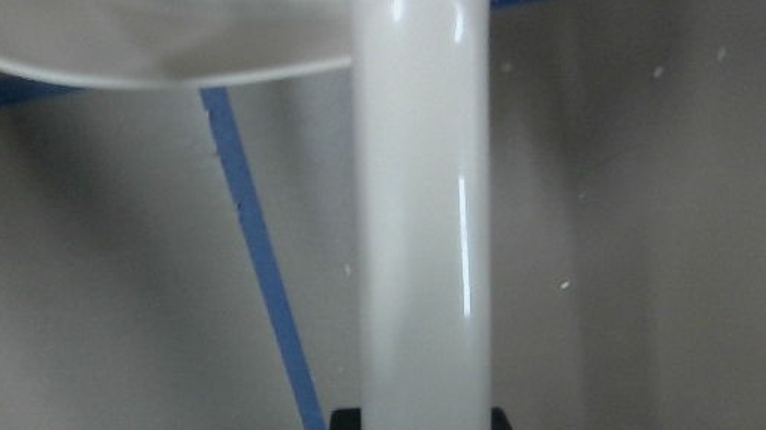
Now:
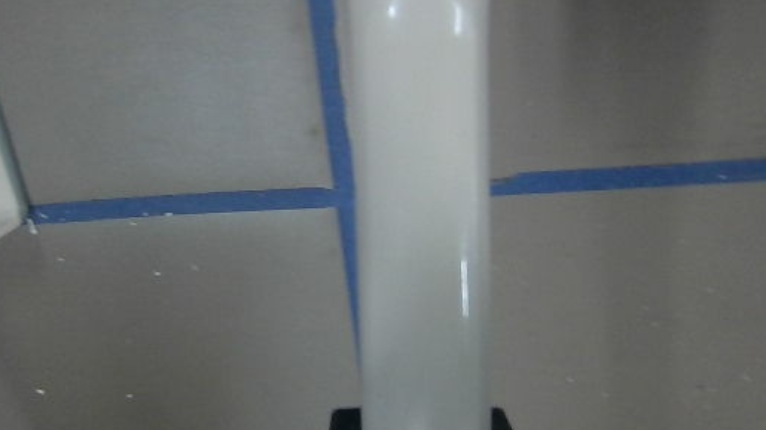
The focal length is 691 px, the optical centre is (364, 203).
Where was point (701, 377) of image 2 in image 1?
out of view
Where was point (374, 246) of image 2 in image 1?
moved
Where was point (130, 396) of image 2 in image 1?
[563, 285]
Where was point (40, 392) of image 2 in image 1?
hidden
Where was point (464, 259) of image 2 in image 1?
moved
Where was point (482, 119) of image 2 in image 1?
moved
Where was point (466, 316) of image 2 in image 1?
moved
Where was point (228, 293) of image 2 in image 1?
[764, 95]
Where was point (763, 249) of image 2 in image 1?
out of view
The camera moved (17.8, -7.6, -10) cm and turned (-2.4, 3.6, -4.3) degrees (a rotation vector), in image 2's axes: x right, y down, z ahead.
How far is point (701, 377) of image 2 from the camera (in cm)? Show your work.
In image 1: out of view, so can't triangulate
Estimated depth ≈ 31.2 cm
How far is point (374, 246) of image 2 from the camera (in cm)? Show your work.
In image 1: it moved, so can't triangulate
Estimated depth ≈ 12.2 cm
